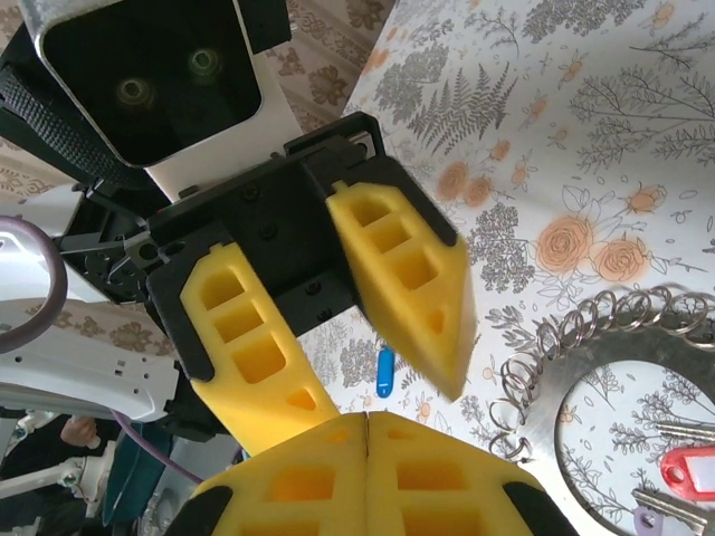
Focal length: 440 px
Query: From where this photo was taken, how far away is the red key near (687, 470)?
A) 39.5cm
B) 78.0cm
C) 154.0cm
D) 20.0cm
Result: D
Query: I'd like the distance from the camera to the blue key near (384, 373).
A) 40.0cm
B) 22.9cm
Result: A
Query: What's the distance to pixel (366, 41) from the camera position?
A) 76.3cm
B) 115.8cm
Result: A
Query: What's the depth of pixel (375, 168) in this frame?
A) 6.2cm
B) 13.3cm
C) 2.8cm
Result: B
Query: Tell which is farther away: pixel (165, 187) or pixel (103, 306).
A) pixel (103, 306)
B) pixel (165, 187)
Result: A
